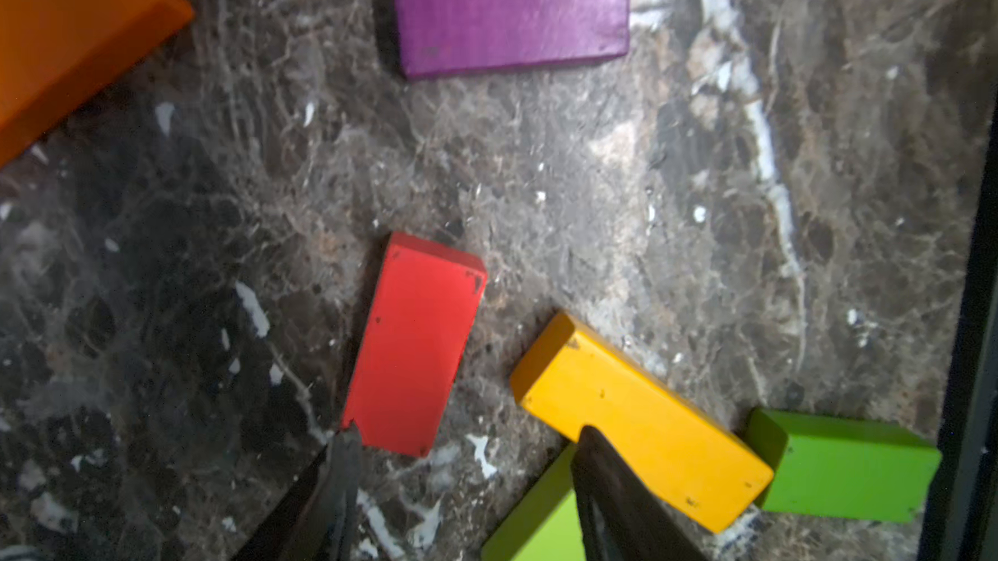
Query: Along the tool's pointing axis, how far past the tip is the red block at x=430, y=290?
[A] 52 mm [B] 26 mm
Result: B
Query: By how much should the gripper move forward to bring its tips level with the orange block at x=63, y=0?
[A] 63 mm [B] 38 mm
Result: B
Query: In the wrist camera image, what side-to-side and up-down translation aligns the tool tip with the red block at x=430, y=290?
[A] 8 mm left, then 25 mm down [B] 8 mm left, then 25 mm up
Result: B
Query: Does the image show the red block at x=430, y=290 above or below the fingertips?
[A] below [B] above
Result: B
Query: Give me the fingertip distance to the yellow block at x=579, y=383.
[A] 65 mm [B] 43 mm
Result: B
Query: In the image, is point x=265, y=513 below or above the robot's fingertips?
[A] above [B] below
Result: B
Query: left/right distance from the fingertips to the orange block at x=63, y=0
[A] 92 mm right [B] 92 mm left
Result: B
